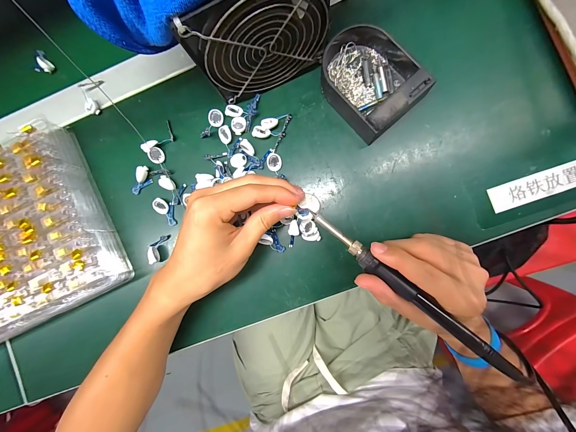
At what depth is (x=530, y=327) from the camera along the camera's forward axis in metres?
0.644

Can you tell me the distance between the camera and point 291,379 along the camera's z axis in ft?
1.365

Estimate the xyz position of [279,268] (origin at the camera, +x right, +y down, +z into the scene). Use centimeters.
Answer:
(-0.9, 5.7, 28.0)

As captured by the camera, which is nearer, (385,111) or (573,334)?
(385,111)

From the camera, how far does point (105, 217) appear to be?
0.294m

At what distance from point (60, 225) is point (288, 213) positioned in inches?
9.76

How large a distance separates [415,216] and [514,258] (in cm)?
36.4

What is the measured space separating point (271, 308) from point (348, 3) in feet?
1.133

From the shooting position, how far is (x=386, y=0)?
10.92 inches

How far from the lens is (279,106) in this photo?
0.288 metres

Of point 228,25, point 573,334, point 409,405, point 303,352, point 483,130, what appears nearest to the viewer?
point 228,25

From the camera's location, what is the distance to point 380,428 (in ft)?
1.091

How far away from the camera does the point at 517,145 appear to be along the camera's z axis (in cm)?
26.3

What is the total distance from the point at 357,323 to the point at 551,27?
43.3 centimetres

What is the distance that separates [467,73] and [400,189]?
139mm

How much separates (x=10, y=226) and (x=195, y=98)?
0.243 metres

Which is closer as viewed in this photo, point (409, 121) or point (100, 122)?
point (409, 121)

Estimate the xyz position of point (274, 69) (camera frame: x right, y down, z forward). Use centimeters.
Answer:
(-1.3, -14.6, 25.7)

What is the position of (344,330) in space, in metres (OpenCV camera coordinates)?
(0.096, 0.195, 0.439)

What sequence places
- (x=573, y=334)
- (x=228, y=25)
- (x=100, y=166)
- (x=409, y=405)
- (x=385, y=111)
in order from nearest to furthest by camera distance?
(x=228, y=25) < (x=385, y=111) < (x=100, y=166) < (x=409, y=405) < (x=573, y=334)

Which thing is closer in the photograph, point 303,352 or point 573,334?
point 303,352

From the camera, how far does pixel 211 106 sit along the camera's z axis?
1.004 ft

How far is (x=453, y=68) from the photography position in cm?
26.9
